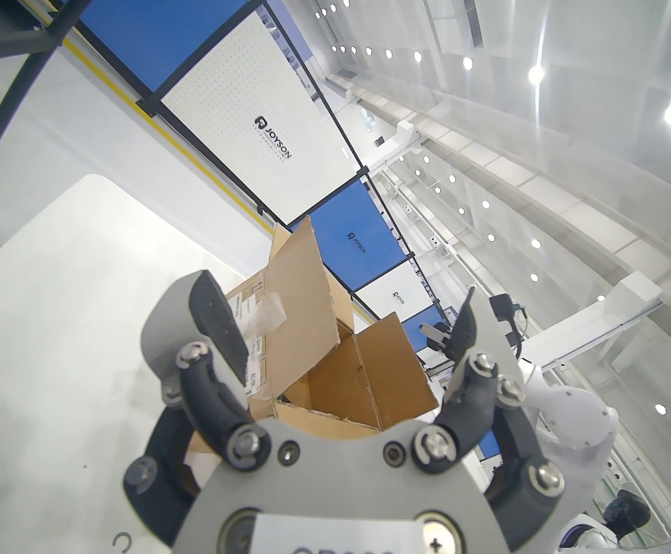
Operator: From the box seen at x=324, y=337, how far is the surface at x=411, y=29?
A) 1435 cm
B) 526 cm
C) 319 cm
D) 869 cm
Robot: D) 869 cm
Operator: What distance is the box seen at x=324, y=337 from the camera at?
A) 52 cm
B) 12 cm
C) 25 cm
D) 108 cm
Robot: C) 25 cm
Operator: The surface at x=397, y=300 to the surface at x=575, y=340, how far?
A) 468 cm
B) 828 cm
C) 149 cm
D) 264 cm
Robot: A) 468 cm
Operator: From this vantage point, how far off is the surface at x=397, y=300?
A) 421 cm
B) 890 cm
Robot: A) 421 cm
Operator: Between the surface at x=575, y=340 and the surface at x=294, y=126, which is at greater depth?
A) the surface at x=294, y=126
B) the surface at x=575, y=340
Robot: B) the surface at x=575, y=340
Operator: What is the Euclidean distance between the surface at x=477, y=60 and the surface at x=294, y=126?
A) 575 cm
B) 1180 cm
Robot: A) 575 cm
